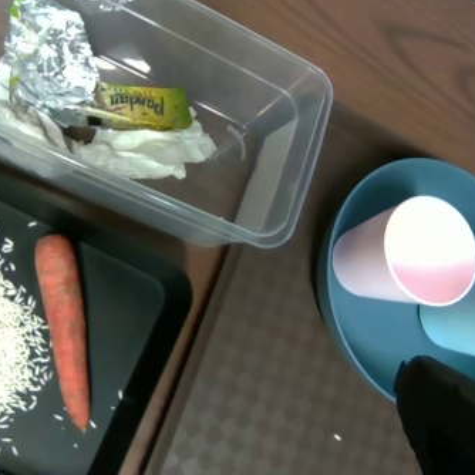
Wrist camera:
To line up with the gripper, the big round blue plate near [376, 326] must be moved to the left in this image.
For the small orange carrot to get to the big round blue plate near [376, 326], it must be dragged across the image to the right.
